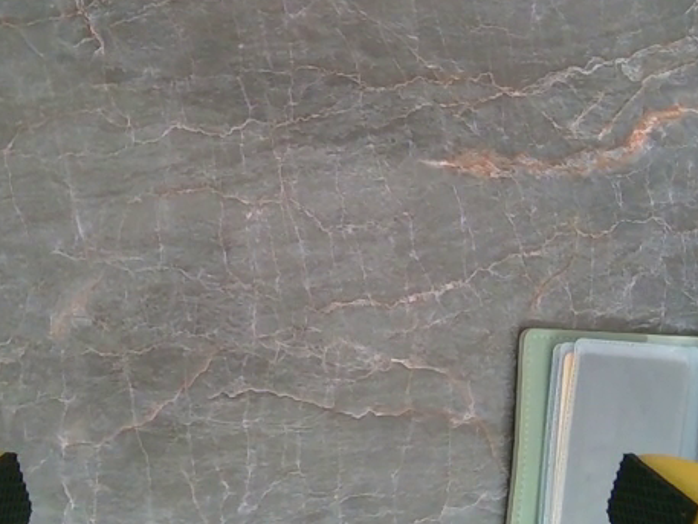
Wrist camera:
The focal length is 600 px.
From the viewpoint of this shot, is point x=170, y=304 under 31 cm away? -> yep
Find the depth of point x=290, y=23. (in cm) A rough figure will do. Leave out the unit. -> 22
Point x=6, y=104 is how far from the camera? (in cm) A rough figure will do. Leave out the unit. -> 20
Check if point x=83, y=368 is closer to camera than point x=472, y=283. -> yep
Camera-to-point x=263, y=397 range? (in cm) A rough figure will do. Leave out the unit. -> 22
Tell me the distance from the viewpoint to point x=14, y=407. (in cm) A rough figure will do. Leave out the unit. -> 20
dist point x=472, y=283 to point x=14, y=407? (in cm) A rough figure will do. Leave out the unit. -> 18
